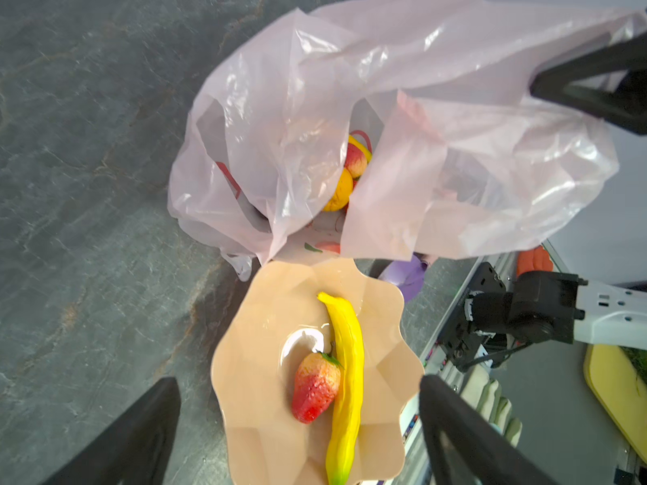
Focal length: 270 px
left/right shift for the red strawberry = Right 26 millimeters
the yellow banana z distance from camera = 303 millimeters
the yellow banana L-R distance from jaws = Right 62 millimeters
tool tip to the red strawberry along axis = 130 millimeters
